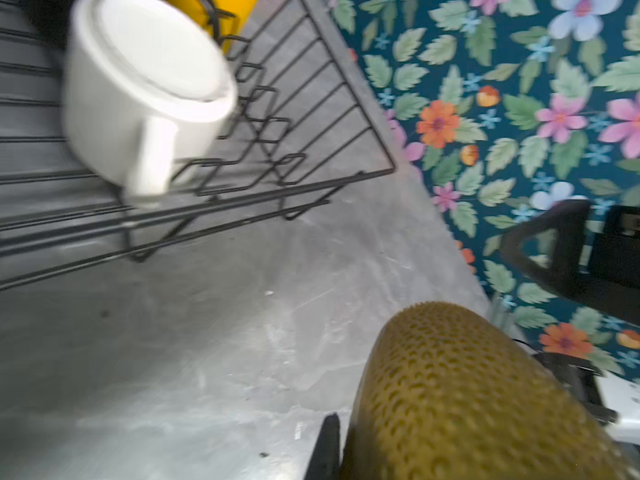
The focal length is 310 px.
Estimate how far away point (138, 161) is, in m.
0.169
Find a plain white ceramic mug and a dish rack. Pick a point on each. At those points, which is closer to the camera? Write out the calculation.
Plain white ceramic mug: pixel (149, 100), depth ~ 16.3 cm
Dish rack: pixel (28, 220), depth ~ 19.1 cm
Compare the depths: 16.3 < 19.1
Closer to the camera: plain white ceramic mug
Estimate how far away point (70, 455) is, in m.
0.167
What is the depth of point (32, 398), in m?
0.165
